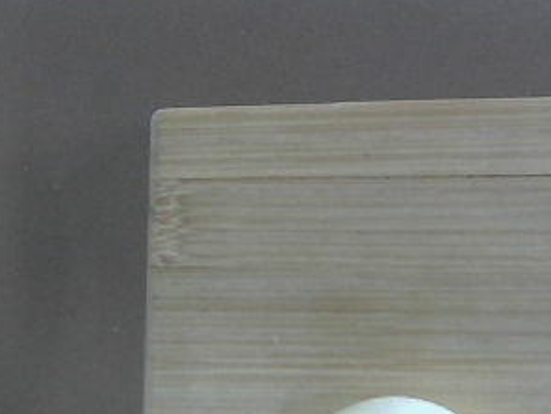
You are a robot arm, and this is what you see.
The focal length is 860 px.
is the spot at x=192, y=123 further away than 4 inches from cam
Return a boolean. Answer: True
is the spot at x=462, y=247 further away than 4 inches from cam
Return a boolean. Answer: True
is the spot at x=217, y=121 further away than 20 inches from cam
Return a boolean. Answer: False
